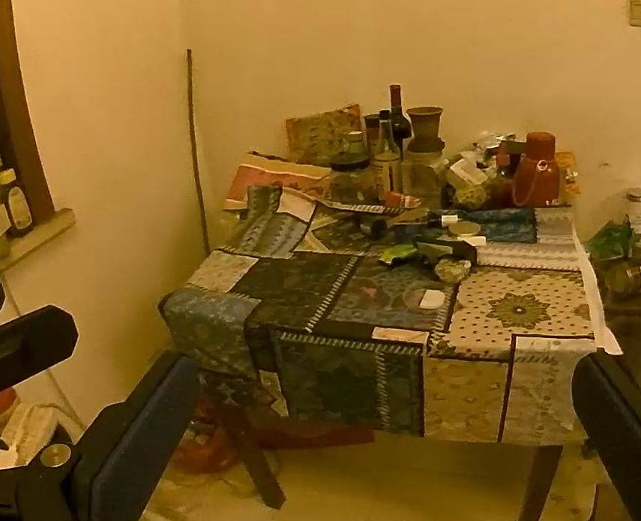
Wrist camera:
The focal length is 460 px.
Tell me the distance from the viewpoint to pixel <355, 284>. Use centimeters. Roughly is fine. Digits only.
81
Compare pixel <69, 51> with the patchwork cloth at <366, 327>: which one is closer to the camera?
patchwork cloth at <366, 327>
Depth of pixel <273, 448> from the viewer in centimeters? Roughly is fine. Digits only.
136
